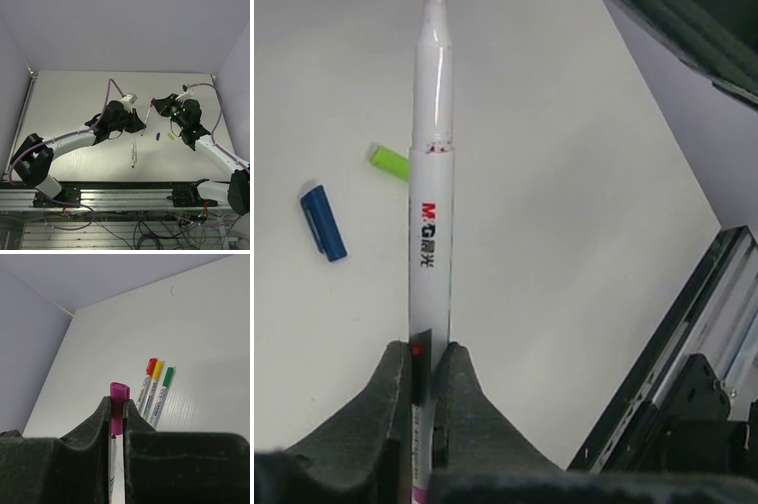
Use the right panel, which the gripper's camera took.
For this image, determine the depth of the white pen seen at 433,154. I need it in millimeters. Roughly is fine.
Roughly 117 mm.

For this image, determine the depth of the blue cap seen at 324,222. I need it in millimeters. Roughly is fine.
Roughly 310 mm.

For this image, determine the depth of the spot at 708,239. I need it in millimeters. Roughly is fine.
Roughly 604 mm.

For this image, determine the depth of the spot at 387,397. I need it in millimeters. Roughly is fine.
Roughly 102 mm.

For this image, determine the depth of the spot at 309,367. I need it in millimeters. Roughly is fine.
Roughly 293 mm.

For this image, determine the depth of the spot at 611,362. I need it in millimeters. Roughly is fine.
Roughly 460 mm.

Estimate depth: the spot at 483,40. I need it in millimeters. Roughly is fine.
Roughly 440 mm.

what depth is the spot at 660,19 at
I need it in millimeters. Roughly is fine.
Roughly 118 mm.

